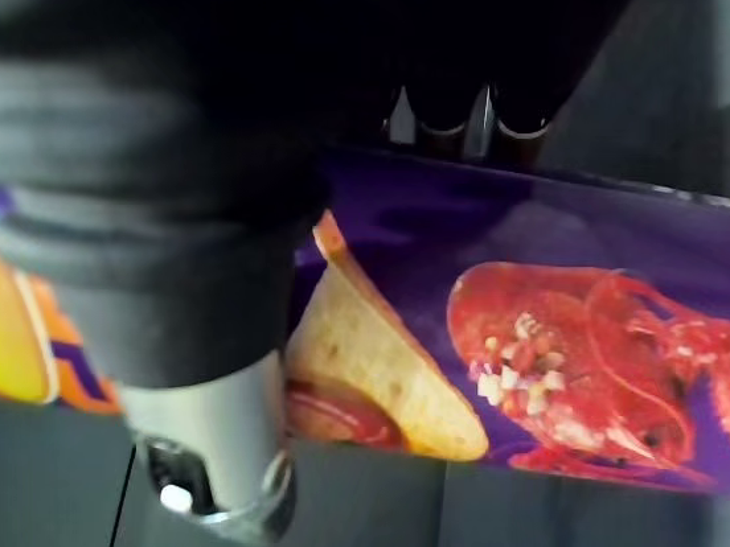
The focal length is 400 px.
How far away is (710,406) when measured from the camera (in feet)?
0.282

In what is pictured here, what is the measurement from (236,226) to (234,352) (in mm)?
20

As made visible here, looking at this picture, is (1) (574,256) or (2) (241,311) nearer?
(2) (241,311)

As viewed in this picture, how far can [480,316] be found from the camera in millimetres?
82

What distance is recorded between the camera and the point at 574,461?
88 millimetres

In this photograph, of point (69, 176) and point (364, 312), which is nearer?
point (69, 176)

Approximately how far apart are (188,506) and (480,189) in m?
0.077

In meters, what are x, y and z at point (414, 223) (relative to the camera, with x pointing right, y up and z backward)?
(0.010, 0.010, -0.078)

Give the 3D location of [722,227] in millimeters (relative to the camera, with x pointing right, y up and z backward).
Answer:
(72, 9, -80)

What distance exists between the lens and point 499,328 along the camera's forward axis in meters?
0.082

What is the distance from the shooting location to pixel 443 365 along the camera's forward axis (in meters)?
0.084

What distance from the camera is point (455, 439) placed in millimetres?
88

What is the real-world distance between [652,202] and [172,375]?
0.092 metres

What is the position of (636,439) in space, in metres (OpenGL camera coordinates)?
(0.060, -0.037, -0.087)

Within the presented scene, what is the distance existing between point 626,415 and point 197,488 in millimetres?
87

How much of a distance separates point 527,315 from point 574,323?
0.034 feet

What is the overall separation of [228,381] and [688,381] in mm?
94

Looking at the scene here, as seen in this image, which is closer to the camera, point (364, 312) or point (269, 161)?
point (269, 161)

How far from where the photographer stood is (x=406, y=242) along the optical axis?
0.079m

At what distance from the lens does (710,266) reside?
81mm

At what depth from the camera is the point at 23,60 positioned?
1.51 inches
